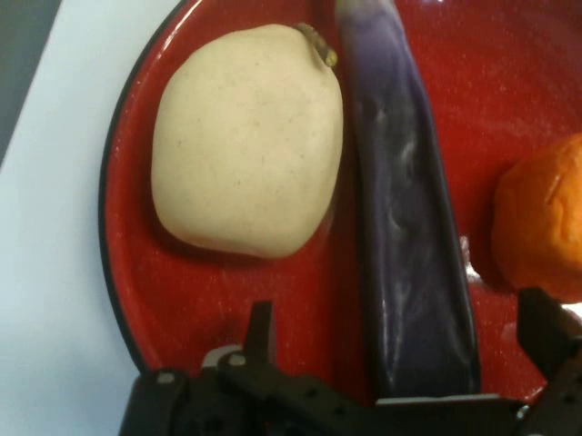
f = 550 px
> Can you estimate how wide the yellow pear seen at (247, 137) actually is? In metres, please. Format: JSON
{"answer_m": 0.064}
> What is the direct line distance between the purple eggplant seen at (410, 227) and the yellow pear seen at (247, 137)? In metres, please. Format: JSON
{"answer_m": 0.067}
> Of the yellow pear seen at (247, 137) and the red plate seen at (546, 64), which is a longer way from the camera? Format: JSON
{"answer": "red plate"}
